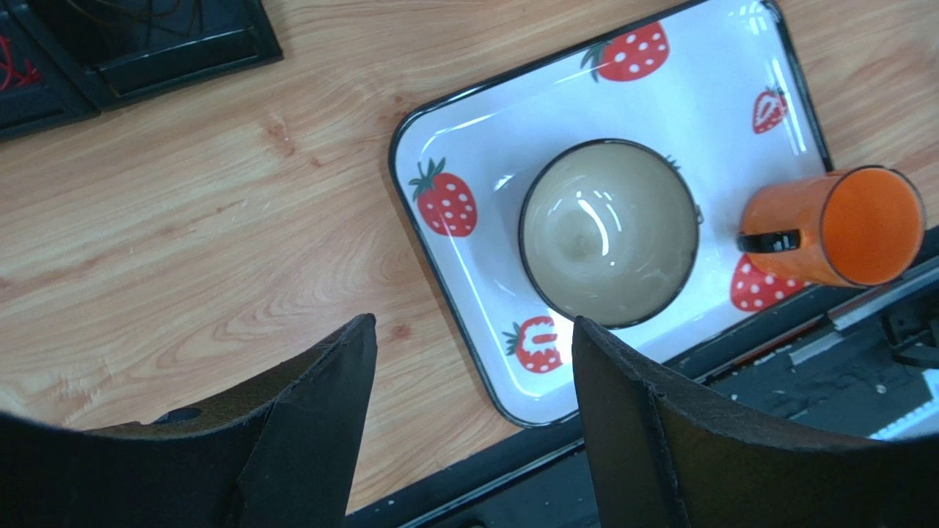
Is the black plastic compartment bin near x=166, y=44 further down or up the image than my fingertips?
Up
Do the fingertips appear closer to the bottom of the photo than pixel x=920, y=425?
No
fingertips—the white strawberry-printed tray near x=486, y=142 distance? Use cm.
About 25.0 cm
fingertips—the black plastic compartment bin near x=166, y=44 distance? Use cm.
About 28.9 cm
